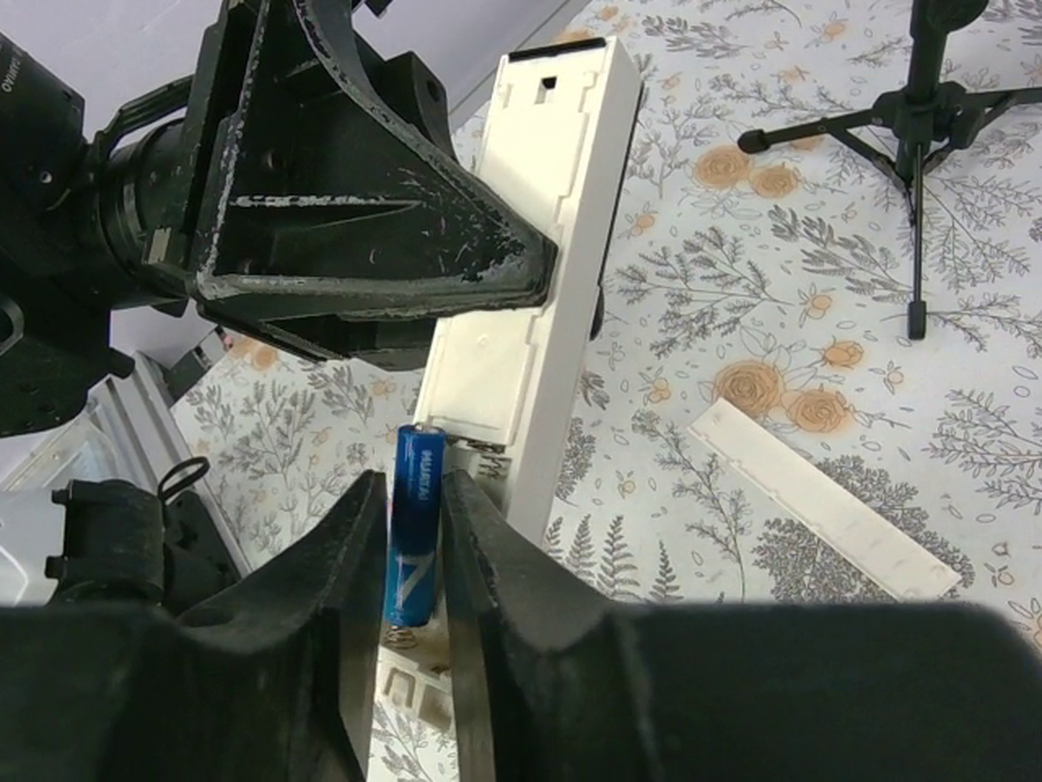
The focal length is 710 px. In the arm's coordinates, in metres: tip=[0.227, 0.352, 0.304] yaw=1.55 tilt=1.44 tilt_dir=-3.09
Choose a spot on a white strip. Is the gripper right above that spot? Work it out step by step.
White strip: at (896, 562)
Where the gripper would land: (413, 485)
Error right in the image: about 0.121 m
Error up in the image: about 0.052 m, ignoring height (the point only appears below the landing spot because of the viewpoint)
Image right, in the arm's axes = (cos(yaw), sin(yaw)) = (cos(1.55), sin(1.55)) = (0.021, 1.000)
Image up, in the arm's axes = (-sin(yaw), cos(yaw)) = (-1.000, 0.021)
Move = error right * image right + error up * image up = 0.121 * (0.021, 1.000) + 0.052 * (-1.000, 0.021) = (-0.049, 0.122) m
Target = tip + move = (0.227, 0.352) + (-0.049, 0.122) = (0.178, 0.474) m
Length of the move = sqrt((-0.049)^2 + 0.122^2) = 0.131 m
Lined up (within 0.02 m)? 0.131 >= 0.02, so no
